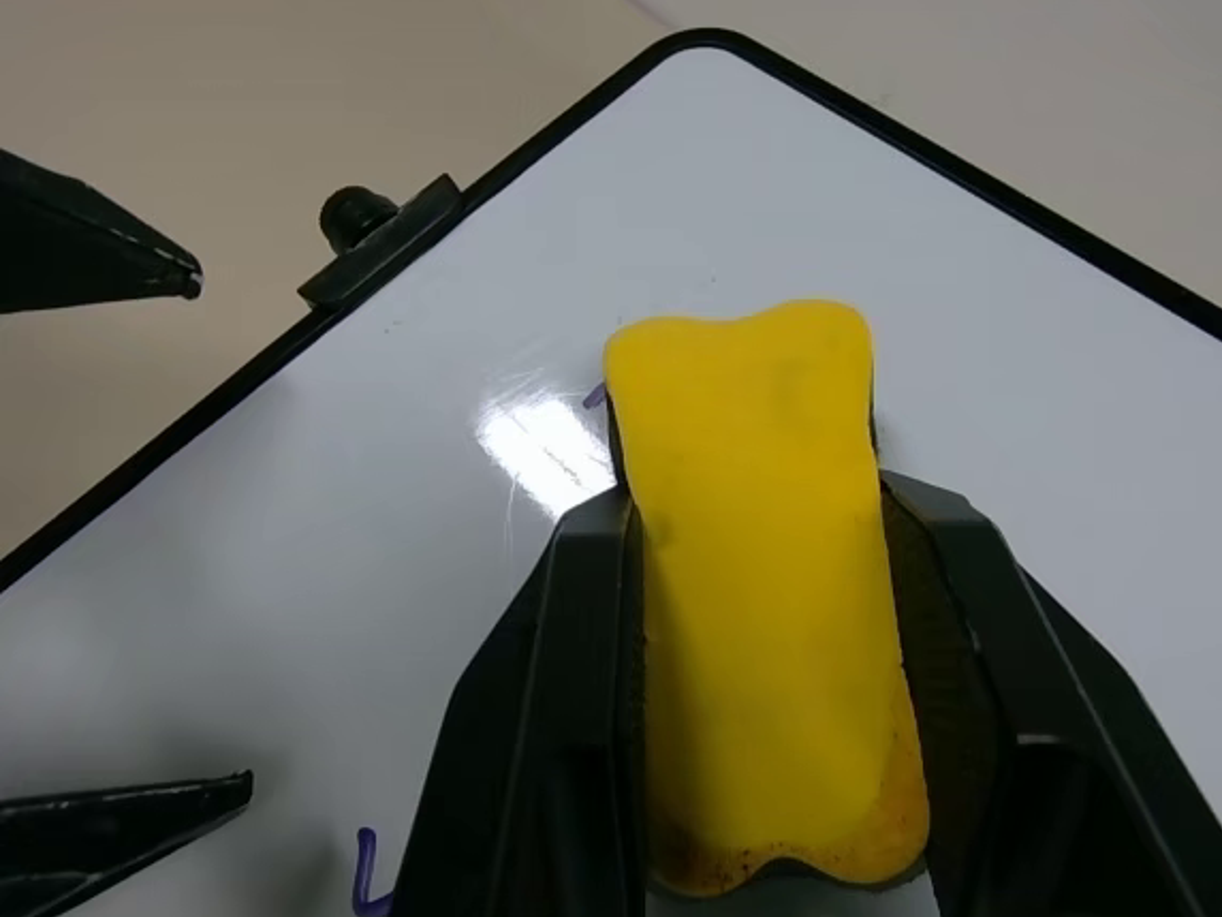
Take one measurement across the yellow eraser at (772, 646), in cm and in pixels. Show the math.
True size ≈ 6.2 cm
Edge pixels: (742, 317), (792, 858)
Size in the image = √((792 - 742)² + (858 - 317)²) = 543 px
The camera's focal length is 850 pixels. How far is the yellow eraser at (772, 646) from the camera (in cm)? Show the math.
Depth = focal length × true size / size in the image = 850 × 6.2 / 543 = 9.7 cm
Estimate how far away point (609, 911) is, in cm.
6.7
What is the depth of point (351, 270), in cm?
13.9
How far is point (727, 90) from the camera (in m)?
0.151
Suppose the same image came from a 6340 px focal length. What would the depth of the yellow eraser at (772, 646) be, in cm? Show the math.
Depth = focal length × true size / size in the image = 6340 × 6.2 / 543 = 72.4 cm
